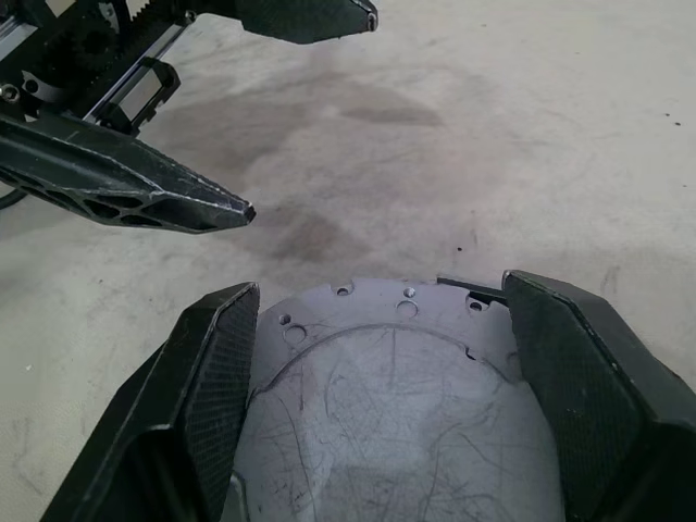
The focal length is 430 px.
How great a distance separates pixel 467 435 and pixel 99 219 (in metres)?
0.099

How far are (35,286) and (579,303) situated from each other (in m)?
0.171

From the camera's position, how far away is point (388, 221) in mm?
149

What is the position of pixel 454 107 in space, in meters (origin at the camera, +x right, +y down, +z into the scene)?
(0.048, -0.065, 0.181)

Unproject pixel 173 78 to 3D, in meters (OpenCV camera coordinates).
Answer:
(-0.054, -0.059, 0.137)

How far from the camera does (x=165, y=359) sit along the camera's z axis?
0.068 m

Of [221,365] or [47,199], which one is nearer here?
[221,365]

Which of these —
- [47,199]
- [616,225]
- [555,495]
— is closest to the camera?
[555,495]

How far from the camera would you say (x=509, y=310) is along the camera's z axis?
0.102 m

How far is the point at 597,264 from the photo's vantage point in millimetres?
127

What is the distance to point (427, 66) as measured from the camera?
20.2cm

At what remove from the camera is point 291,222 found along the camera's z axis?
0.511 ft

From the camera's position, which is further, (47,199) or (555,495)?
(47,199)

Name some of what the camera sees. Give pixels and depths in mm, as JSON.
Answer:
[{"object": "lid", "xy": [396, 407], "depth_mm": 86}]

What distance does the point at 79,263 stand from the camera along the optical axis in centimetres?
15.5

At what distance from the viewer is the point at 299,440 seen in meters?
0.083

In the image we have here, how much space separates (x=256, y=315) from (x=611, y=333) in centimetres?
7.1

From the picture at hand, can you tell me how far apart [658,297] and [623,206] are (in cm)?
3.4
